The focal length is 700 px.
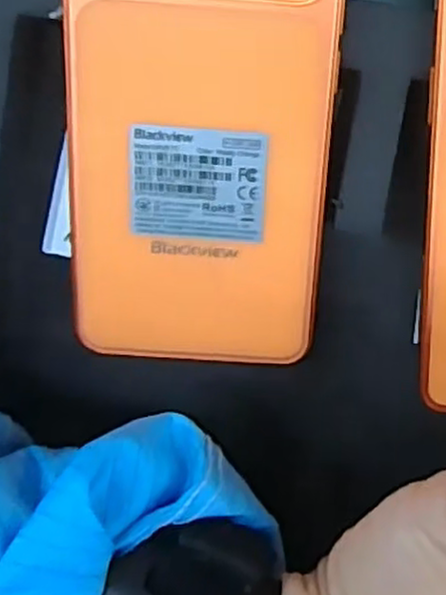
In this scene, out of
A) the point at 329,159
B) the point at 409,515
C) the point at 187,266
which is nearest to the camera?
the point at 409,515

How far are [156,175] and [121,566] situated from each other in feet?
0.336

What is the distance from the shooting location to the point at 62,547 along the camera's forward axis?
179mm

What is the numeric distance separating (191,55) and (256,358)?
101 mm

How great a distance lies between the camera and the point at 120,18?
0.617 ft

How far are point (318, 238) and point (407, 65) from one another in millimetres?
60

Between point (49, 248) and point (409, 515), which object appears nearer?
point (409, 515)

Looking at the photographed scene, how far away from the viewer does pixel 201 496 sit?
194mm

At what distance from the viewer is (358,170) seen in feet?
0.674

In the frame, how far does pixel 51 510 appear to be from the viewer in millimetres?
181

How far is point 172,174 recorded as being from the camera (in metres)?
0.210

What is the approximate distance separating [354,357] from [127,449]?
0.087 m

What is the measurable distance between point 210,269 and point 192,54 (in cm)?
6.8

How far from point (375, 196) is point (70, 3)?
104mm

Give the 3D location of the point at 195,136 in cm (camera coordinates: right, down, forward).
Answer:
(-0.8, -4.8, 20.5)

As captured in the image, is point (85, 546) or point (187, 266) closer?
point (85, 546)

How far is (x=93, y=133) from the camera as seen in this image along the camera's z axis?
0.678 ft

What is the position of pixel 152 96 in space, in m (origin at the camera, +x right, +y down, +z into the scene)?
(-0.020, -0.059, 0.201)

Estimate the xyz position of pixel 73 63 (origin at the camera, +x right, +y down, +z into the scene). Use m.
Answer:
(-0.042, -0.067, 0.196)

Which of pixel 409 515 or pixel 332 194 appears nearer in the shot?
pixel 409 515

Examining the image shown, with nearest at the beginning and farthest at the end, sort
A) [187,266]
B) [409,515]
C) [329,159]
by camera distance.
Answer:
[409,515], [329,159], [187,266]

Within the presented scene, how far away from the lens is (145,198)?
215 millimetres

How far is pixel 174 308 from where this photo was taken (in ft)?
0.767
